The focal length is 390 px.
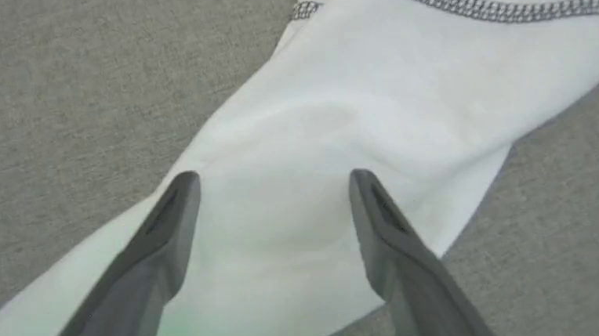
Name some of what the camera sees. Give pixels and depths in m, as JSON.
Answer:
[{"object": "sleeve", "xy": [387, 83], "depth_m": 0.129}]

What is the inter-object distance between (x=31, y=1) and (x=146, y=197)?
0.335 feet

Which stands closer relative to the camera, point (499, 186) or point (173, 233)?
point (173, 233)

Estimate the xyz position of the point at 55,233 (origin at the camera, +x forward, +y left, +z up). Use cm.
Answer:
(12.3, 8.3, -2.3)

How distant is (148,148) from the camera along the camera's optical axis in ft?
0.430

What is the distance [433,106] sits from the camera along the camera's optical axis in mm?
129

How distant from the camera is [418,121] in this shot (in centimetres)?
12.7

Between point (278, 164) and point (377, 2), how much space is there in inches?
2.51

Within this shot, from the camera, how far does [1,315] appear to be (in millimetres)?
111

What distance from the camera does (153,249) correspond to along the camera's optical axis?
77 mm

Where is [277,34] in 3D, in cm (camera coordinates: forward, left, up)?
(14.4, 0.9, 5.1)

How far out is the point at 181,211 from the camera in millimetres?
88

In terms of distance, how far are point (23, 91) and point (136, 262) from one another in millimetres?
108

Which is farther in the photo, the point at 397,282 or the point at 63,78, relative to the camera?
the point at 63,78

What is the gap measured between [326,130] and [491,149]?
55 mm

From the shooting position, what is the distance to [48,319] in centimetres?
11.0

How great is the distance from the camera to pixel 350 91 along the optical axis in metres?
0.126

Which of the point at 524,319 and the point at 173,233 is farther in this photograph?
the point at 524,319
